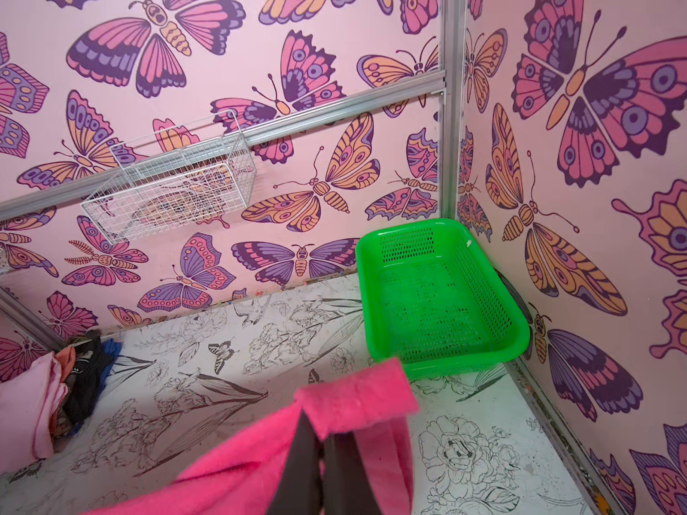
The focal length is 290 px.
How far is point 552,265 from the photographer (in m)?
0.448

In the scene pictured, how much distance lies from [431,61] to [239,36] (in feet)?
1.202

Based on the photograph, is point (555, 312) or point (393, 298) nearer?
point (555, 312)

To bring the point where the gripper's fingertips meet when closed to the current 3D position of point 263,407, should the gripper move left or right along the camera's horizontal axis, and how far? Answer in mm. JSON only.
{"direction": "left", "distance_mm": 157}

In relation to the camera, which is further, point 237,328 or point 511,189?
point 237,328

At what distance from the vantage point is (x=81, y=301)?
2.528 feet

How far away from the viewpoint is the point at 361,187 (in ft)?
2.328

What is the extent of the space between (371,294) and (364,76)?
0.416 m

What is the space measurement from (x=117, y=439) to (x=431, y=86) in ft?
3.060

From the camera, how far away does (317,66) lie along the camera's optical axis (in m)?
0.551

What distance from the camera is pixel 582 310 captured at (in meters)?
0.413

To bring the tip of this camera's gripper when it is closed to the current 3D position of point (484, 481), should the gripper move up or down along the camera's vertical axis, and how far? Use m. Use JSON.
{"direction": "down", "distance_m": 0.253}

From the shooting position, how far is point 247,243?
2.469ft

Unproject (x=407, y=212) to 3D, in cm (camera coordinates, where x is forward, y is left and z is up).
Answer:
(77.0, -16.5, 11.2)

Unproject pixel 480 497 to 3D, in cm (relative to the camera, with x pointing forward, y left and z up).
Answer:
(42.6, -19.1, -31.5)

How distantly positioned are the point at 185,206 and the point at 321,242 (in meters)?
0.342

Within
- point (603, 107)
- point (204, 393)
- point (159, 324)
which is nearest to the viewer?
point (603, 107)

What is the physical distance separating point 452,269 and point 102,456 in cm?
84.8

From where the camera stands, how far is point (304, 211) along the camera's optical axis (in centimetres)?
72.3

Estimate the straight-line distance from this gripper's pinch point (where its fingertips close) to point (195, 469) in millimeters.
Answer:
64

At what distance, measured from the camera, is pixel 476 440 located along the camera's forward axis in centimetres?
47.6

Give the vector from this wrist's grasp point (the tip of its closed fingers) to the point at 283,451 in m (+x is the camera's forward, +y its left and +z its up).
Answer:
(0.007, 0.016, -0.016)

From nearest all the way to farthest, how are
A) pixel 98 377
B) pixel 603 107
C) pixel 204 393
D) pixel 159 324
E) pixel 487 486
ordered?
pixel 603 107
pixel 487 486
pixel 204 393
pixel 98 377
pixel 159 324

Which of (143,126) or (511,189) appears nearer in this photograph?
(511,189)

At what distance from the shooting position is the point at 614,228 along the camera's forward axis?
0.339 metres

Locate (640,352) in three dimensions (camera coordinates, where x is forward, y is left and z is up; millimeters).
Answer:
(344, -328, -98)

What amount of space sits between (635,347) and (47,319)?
4.155ft
